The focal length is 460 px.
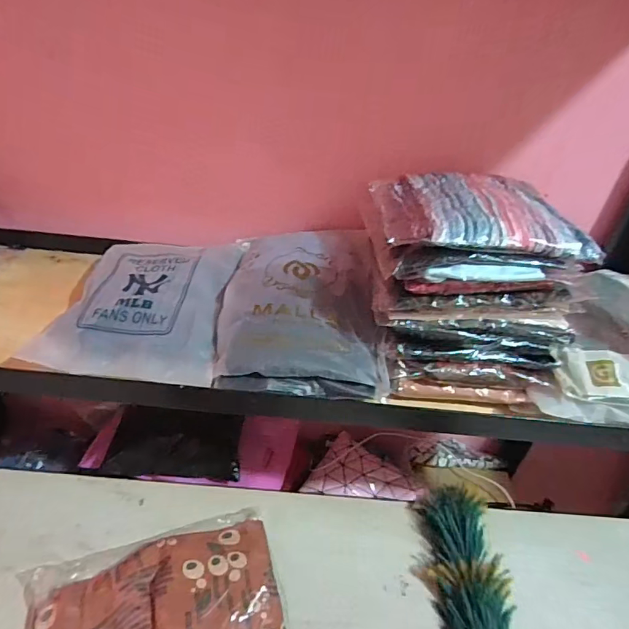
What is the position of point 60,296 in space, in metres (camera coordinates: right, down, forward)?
(-0.502, -0.034, 0.904)

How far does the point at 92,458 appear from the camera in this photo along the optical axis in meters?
1.082

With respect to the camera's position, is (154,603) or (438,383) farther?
(438,383)

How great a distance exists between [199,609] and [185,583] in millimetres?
41

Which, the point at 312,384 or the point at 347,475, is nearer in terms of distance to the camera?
the point at 312,384

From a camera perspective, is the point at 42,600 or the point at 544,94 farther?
the point at 544,94

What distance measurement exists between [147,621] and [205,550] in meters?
0.106

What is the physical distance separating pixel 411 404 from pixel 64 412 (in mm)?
1027

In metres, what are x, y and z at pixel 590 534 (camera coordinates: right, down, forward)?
(0.446, 0.355, 0.751)

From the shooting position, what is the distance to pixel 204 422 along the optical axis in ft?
3.439

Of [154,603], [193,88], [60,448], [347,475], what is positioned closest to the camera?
[154,603]

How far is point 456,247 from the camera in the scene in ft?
1.929

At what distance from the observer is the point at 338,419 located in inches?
51.08

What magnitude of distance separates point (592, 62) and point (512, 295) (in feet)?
1.577

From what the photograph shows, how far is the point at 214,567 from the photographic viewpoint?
628 mm

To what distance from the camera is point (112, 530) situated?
68.3cm

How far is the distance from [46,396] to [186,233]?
60.3cm

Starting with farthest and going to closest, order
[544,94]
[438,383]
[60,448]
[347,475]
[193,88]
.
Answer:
[60,448] > [347,475] > [193,88] > [544,94] > [438,383]

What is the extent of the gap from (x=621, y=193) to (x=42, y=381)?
138.3cm

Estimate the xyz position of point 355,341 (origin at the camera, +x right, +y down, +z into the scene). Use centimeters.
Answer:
(6.5, 4.3, 72.3)

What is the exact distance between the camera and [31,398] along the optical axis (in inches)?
47.39

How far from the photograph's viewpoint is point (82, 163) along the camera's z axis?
1001 mm

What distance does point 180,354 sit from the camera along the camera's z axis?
0.691 metres
